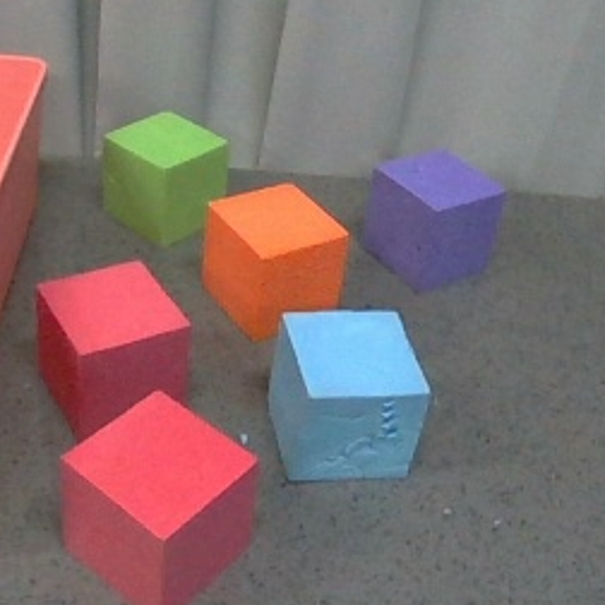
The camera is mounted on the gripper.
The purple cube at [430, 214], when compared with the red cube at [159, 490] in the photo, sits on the right.
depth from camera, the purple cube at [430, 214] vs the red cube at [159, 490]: farther
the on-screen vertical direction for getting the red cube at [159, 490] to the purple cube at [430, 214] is up
